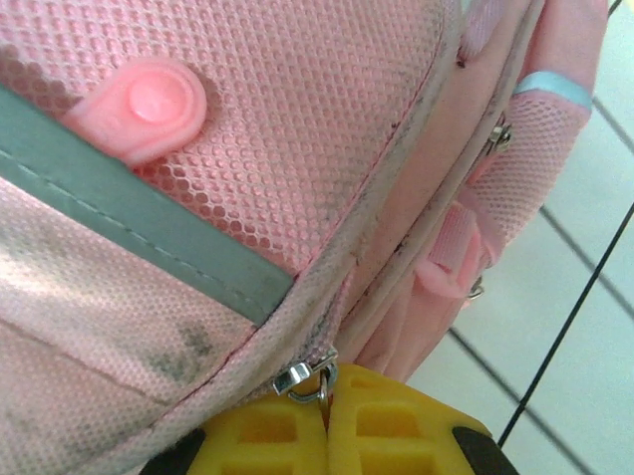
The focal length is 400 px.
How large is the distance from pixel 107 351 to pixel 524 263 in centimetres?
22.6

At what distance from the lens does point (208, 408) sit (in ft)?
0.205

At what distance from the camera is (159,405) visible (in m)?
0.061

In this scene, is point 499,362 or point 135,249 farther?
point 499,362

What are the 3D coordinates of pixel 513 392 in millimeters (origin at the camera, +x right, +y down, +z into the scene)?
(106, 84, 209)

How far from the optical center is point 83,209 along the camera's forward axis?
5.6cm

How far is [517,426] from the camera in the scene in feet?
0.678

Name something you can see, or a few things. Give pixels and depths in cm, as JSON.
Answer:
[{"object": "grey reflective strip", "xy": [129, 231], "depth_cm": 5.8}]

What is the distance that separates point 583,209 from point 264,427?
10.25 inches

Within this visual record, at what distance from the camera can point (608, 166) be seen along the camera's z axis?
0.866 ft

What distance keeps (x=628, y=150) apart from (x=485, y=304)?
0.170 m

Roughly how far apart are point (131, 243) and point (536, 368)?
0.756ft

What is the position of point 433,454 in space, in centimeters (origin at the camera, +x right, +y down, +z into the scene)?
(1.7, 3.1, 5.6)

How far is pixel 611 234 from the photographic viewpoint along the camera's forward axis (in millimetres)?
254

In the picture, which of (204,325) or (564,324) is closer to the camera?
(204,325)

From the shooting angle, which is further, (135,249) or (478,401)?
(478,401)

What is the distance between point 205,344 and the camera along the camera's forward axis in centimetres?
6.2

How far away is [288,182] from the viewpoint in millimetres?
68
